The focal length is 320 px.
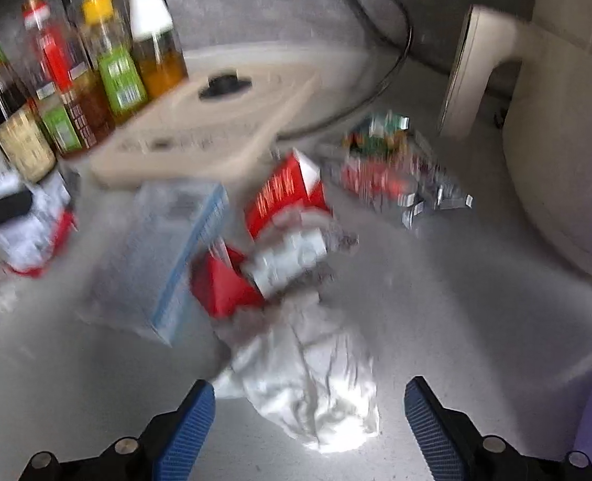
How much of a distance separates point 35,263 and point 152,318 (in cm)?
8.8

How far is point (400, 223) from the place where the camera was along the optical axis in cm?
19.0

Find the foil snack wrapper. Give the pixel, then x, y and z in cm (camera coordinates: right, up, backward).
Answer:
(393, 168), at (5.1, 4.0, -16.4)

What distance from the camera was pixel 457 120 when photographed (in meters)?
0.206

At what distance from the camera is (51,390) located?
13.7 centimetres

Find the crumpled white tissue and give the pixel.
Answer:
[309, 383]

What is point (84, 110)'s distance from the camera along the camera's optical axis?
0.299 m

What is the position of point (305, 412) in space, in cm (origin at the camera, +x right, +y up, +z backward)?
(0.4, -7.1, -12.0)

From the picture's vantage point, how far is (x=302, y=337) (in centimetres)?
12.5

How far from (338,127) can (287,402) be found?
23.5cm

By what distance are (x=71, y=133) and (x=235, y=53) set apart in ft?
0.730

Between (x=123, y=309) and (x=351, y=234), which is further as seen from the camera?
(x=351, y=234)

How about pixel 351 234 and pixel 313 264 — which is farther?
pixel 351 234

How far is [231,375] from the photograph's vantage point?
0.443 feet

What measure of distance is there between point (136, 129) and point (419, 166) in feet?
0.849

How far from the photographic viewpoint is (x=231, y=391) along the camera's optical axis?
0.133 metres

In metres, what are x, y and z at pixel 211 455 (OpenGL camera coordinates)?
(-0.038, -0.091, -0.114)

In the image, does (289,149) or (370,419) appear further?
(289,149)

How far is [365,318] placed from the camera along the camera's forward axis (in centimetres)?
15.2
